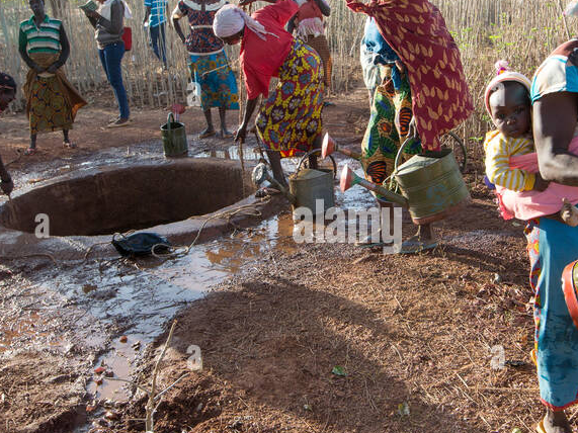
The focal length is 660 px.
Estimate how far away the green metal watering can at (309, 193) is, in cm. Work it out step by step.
Opposite edges: (289, 190), (335, 190)
True size: about 29.9 cm
Apparent size = 335 - 289 = 46 px
Distance = focal length * true size / apparent size = 660 * 29.9 / 46 = 429.0 cm
